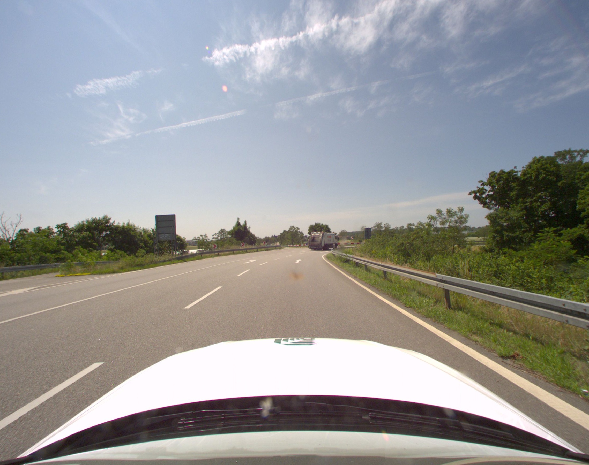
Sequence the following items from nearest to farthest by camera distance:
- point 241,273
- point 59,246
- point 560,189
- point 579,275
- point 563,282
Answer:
point 563,282 → point 579,275 → point 241,273 → point 59,246 → point 560,189

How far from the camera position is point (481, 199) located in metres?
39.2

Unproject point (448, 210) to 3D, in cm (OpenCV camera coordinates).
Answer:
(1046, -148, 1732)

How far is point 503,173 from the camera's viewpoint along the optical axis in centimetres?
3767

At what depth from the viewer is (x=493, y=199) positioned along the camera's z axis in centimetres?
3827

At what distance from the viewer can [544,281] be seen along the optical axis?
307 inches

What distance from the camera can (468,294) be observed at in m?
4.85

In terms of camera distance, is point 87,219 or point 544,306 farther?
point 87,219

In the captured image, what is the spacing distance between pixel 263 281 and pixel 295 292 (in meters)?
2.54

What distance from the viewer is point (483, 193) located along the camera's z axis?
39102mm

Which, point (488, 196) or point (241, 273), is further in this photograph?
point (488, 196)

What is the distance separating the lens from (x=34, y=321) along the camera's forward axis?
5092 millimetres

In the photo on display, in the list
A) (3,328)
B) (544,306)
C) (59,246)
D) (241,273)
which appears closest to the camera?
(544,306)

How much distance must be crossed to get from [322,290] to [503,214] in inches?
1366

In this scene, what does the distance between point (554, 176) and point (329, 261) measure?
1371 inches

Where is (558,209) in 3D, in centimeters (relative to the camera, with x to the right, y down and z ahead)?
(3470, -290, 3370)

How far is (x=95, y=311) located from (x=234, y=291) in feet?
11.7

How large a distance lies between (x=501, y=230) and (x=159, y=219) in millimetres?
40156

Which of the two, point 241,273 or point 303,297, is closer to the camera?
point 303,297

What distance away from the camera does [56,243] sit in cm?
2324

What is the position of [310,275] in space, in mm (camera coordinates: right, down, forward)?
(724, 2025, 11715)

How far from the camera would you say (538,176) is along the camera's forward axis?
34.0 meters

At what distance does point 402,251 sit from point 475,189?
103 ft
